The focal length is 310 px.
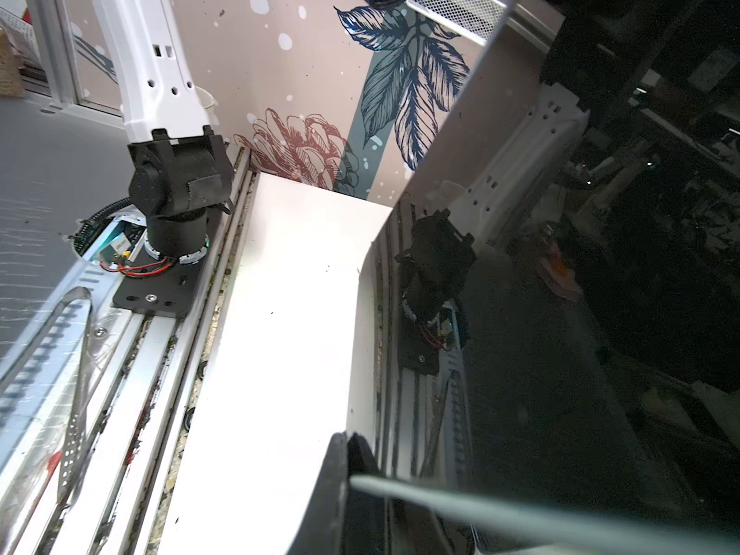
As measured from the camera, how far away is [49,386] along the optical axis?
0.262m

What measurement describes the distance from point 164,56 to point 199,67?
0.336m

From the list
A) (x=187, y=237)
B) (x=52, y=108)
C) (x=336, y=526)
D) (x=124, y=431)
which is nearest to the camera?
(x=336, y=526)

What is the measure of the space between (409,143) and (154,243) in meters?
0.516

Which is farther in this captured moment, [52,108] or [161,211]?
[52,108]

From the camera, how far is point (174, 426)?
0.282 m

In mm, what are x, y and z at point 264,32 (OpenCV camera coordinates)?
(-178, -388, 519)

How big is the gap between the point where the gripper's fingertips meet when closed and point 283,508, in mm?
230

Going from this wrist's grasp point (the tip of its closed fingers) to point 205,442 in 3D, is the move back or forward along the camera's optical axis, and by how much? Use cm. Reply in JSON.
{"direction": "forward", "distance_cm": 18.5}

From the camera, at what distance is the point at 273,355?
357mm

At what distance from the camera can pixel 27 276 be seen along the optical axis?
31.1 cm

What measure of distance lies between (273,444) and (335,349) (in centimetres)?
12.2

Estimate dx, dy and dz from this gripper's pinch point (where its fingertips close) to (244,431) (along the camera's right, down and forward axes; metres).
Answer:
(-0.117, 0.087, 0.200)

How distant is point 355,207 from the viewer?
63.4cm

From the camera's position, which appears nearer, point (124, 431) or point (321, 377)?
point (124, 431)

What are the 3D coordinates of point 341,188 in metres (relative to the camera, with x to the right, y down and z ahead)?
(-0.067, -0.194, 0.723)

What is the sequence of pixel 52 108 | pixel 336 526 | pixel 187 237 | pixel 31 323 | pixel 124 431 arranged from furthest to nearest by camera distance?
1. pixel 52 108
2. pixel 187 237
3. pixel 31 323
4. pixel 124 431
5. pixel 336 526

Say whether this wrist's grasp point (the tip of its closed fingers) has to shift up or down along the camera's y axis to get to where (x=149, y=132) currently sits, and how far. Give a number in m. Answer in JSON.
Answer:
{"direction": "up", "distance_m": 0.171}

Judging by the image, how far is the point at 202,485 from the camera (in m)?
0.259

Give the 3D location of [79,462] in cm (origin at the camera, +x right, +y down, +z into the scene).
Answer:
(-22.2, 13.2, 23.9)

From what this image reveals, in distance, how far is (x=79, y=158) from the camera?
44.2cm

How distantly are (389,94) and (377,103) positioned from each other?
0.027 metres

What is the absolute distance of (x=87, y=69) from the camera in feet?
1.677

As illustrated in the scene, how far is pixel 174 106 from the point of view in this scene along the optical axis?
0.284 meters

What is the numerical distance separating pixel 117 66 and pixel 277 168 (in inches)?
16.22

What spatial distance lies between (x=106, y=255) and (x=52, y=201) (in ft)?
0.362

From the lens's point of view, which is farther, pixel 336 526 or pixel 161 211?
pixel 161 211
